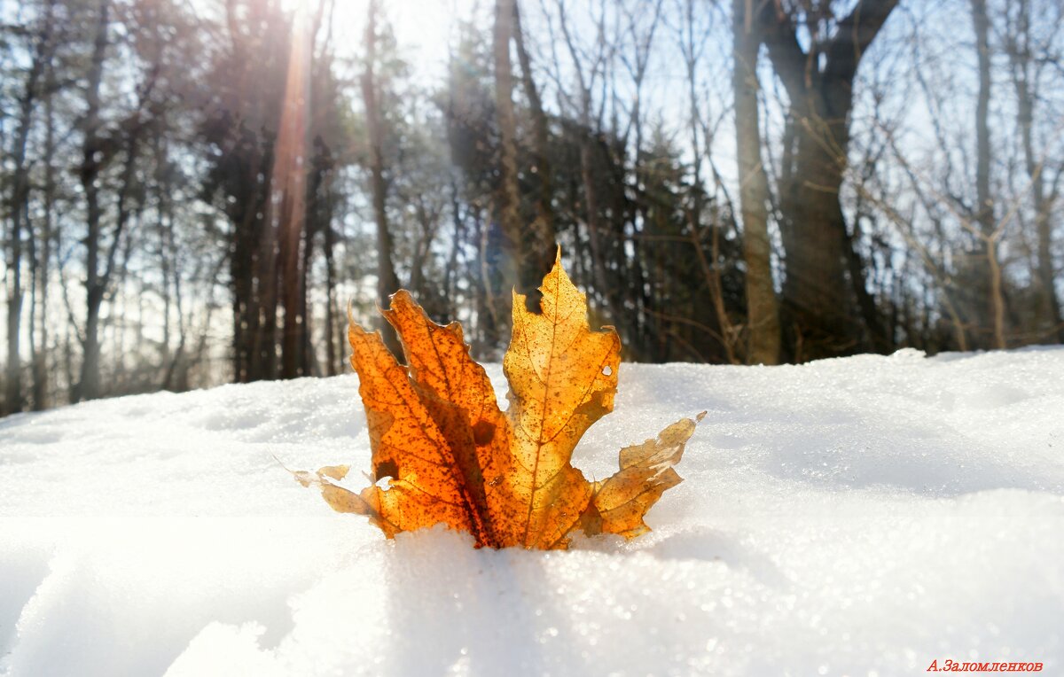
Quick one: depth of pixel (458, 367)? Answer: 25 cm
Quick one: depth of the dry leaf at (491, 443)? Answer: 25 cm
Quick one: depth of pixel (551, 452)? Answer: 25 cm
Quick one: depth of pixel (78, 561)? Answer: 25 cm
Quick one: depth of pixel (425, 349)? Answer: 25 cm
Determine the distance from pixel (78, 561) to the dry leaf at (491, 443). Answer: 13 cm
